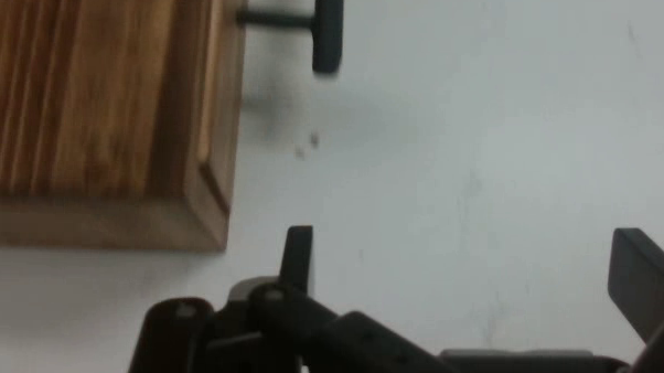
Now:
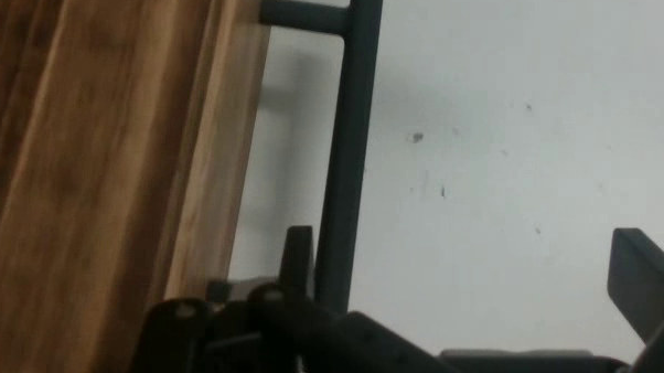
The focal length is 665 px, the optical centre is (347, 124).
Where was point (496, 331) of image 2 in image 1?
[457, 83]
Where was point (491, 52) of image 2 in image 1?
out of view
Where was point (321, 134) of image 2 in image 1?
out of view
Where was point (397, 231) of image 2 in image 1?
[375, 18]
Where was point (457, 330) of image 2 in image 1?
[427, 84]
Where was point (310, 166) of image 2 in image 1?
out of view
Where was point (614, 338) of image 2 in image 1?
[548, 81]
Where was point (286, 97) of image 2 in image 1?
out of view
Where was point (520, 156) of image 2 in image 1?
out of view
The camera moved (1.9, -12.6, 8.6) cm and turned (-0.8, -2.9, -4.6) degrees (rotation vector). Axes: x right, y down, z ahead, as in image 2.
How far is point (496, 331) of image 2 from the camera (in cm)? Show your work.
Match in image 1: (457, 83)
Lens distortion: small
Without the rotation = (457, 83) rotated by (0.8, 2.9, 4.6) degrees = (495, 84)
Disparity in y = 84 - 331 = -247 px
Pixels from centre = 84 - 124 = -40 px
Depth = (focal length * move down - pixels from centre * move ahead) / disparity = (665 * (-12.6) - (-40) * 8.6) / (-247) = (-8379 - (-344)) / (-247) = -8035 / (-247) = 32.5 cm
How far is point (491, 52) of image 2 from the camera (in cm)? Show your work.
Match in image 1: out of view, so can't triangulate
Depth by eye ~ 37.6 cm
